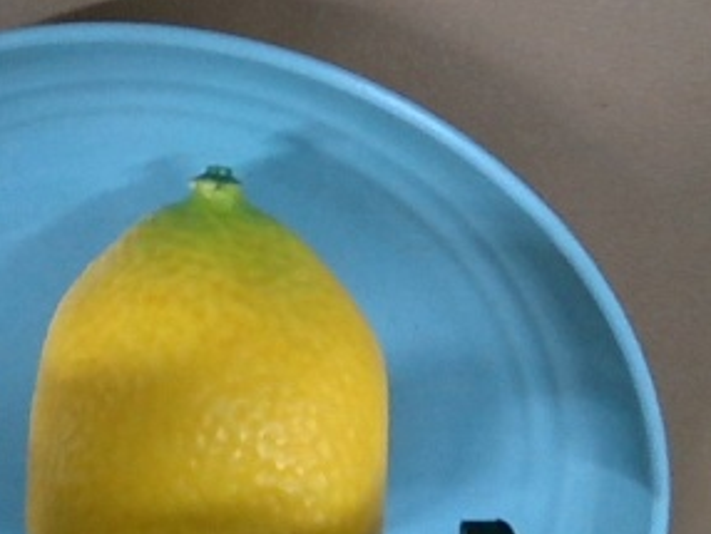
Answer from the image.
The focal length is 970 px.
Find the depth of the point at (508, 301). [m] Roughly is fine.
0.18
Please estimate how far the point at (396, 224) lies from the lemon seen at (205, 445). [m] Roughly is fine.
0.06
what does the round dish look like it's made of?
Probably plastic
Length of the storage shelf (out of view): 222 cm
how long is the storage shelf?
222 cm
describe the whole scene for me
A yellow lemon with a greenish stem end sits on a blue plate, which rests on a plain brownish surface. The lemon and plate are both cut off by the frame, and soft shadows fall across the plate. A small dark object just pokes in at the bottom edge.
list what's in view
A yellow lemon, a blue plate, a brownish surface and a small dark thing at the bottom edge.
Report the depth value at the point at (48, 406). [m] Roughly is fine.
0.15
The point at (617, 331): how much farther than the lemon seen at (205, 445) (m)? Roughly is fine.
0.03
